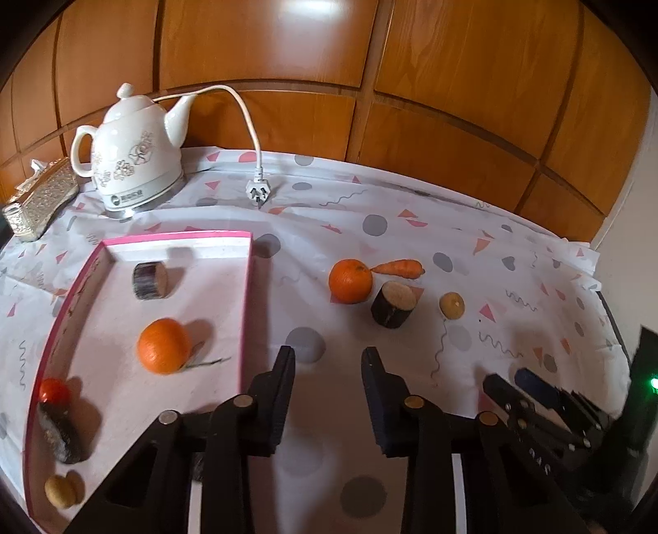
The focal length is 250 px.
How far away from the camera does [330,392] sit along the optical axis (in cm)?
17.0

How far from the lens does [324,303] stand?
0.223 meters

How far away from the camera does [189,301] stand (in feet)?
0.649

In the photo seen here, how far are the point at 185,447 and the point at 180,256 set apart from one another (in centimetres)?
21.5

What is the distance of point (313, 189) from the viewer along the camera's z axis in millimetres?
361

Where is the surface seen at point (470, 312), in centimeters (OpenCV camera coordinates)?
(16.2, 3.0, 25.3)

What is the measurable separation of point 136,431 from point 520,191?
2.247 feet

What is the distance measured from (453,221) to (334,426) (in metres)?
0.353

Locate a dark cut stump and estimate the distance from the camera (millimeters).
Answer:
[394,304], 205 millimeters

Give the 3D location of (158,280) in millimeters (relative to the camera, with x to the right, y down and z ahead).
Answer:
(-144, -5, 182)

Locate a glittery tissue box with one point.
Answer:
(39,206)

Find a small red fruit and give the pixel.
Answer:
(54, 389)

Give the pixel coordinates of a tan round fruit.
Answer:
(451,305)

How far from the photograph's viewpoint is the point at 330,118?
13.78 inches

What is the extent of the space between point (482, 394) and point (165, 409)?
0.260 meters

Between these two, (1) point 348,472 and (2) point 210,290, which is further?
(2) point 210,290

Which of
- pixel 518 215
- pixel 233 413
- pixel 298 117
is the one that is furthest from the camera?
pixel 518 215

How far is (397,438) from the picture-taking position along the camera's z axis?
0.216 feet

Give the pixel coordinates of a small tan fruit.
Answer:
[62,490]

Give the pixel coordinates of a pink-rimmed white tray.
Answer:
(242, 288)

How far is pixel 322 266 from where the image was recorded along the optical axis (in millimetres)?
250

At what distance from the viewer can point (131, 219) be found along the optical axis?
271 mm

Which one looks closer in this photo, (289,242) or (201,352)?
(201,352)
